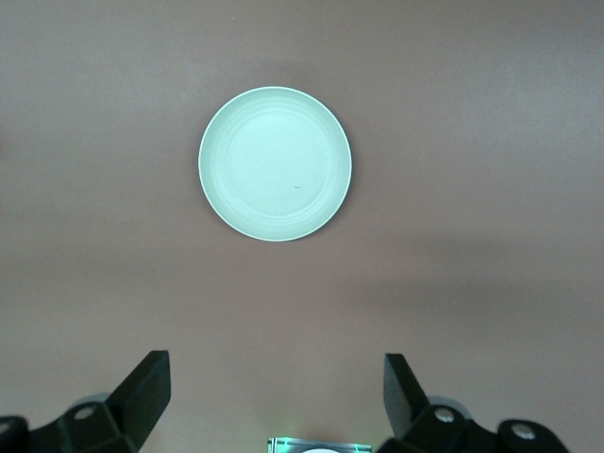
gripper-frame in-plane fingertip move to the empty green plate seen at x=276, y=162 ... left by 2.8 centimeters, then up by 11.2 centimeters
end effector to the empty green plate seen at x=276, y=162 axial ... 40.8 centimeters
